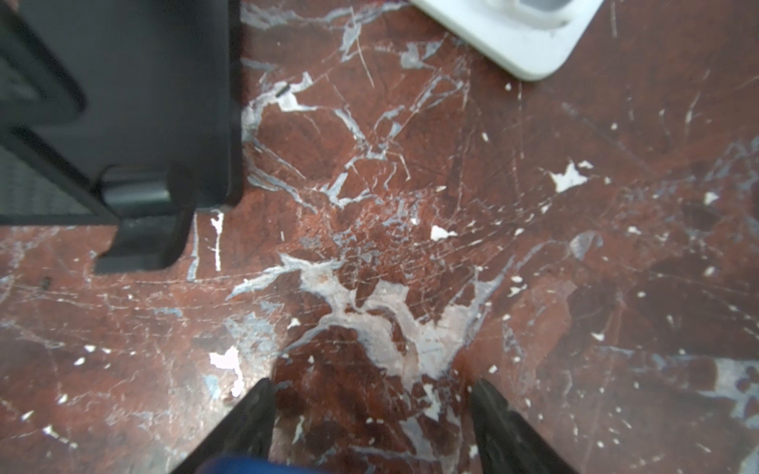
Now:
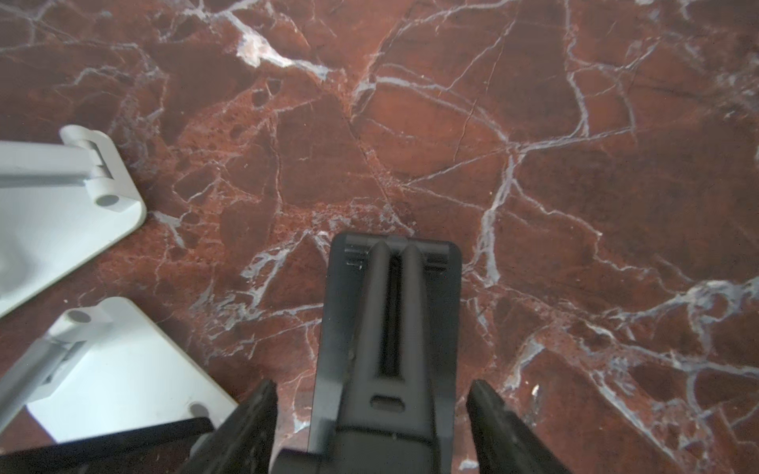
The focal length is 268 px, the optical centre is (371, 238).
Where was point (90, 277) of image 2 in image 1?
out of view
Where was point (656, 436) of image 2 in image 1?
out of view
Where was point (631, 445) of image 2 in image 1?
out of view
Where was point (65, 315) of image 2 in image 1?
out of view
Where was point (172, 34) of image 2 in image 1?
out of view
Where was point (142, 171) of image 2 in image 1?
out of view
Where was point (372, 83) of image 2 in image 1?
out of view
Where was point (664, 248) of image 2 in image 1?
out of view
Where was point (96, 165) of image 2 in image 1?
out of view
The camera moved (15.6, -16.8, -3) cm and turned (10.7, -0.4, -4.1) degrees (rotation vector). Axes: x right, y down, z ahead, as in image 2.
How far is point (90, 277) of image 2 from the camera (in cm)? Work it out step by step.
Same point in image 1: out of view, so can't triangulate
Depth by eye ~ 15.4 cm
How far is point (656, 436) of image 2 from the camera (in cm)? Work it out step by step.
Same point in image 1: out of view, so can't triangulate
Depth by eye ~ 14.0 cm
